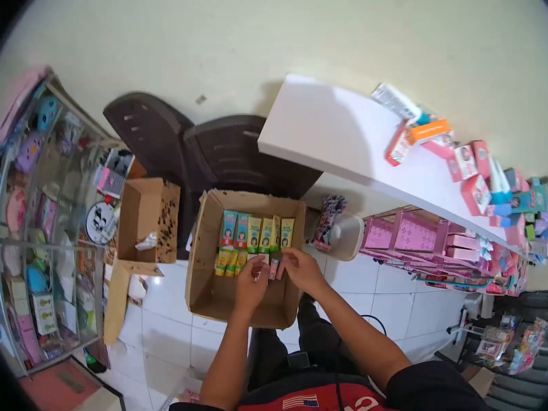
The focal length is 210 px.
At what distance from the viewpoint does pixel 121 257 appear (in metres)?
0.666

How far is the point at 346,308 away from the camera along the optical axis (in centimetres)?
38.1

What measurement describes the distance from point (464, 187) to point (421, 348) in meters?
1.947

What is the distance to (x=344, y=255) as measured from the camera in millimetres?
1067

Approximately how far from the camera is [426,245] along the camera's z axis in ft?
2.539

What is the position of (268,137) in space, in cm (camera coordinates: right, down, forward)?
(-1.0, -10.3, 30.8)

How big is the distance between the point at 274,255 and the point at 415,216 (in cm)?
64.4

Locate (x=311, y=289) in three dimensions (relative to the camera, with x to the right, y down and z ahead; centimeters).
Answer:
(7.7, 17.9, 42.2)

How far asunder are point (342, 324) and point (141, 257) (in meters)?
0.845

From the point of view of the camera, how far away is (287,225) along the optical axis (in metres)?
0.865

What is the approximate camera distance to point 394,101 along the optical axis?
0.927 feet

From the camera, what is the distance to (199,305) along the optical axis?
0.605 m

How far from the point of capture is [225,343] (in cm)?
36.3

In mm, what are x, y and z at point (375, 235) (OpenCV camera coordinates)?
(542, 167, 1033)

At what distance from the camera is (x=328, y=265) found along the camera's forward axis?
126.0 cm
